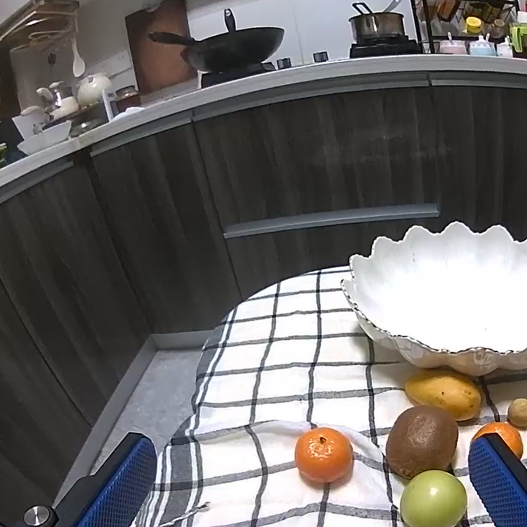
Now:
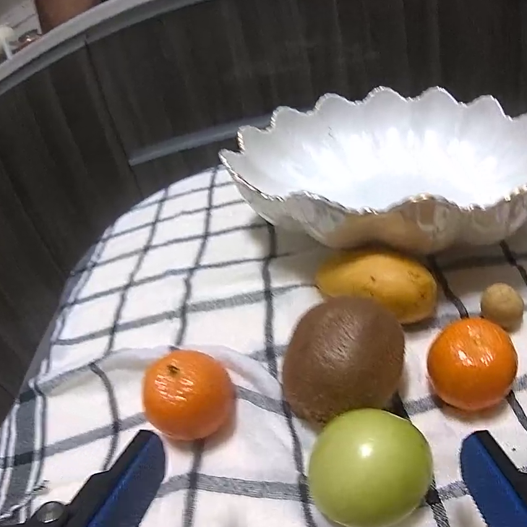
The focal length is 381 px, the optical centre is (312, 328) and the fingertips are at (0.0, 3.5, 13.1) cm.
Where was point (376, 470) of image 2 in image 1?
[438, 502]
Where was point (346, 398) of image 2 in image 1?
[424, 464]
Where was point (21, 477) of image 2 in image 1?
[180, 498]
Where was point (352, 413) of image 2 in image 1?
[427, 472]
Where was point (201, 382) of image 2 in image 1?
[338, 448]
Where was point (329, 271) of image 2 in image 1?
[414, 383]
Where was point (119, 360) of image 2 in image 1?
[269, 427]
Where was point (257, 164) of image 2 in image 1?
[363, 288]
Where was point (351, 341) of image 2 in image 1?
[430, 433]
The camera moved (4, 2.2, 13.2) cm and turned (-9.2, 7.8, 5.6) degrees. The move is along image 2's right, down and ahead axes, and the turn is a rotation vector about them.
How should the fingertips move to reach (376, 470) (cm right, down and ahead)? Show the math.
Match in image 1: (438, 502)
Lens distortion: too large to triangulate
Estimated depth ≈ 12.2 cm
Right of the camera ≈ 2.2 cm
Down from the camera ≈ 4.8 cm
From the fingertips = (right, down, depth) - fingertips = (2.2, 4.8, 12.2) - (0.0, 3.5, 13.1) = (2.2, 1.3, -0.9) cm
If I closed now, would that point be between the fingertips? maybe
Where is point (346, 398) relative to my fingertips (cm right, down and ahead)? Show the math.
Match in image 1: (424, 464)
Lens distortion: too large to triangulate
Estimated depth ≈ 15.8 cm
Right of the camera = (x - centre x) · depth / focal length = (346 - 312) · 15.8 / 381 = 1.4 cm
Down from the camera = (y - centre y) · depth / focal length = (398 - 328) · 15.8 / 381 = 2.9 cm
From the fingertips = (right, down, depth) - fingertips = (1.4, 2.9, 15.8) - (0.0, 3.5, 13.1) = (1.4, -0.6, 2.7) cm
If I closed now, would that point be between the fingertips? no
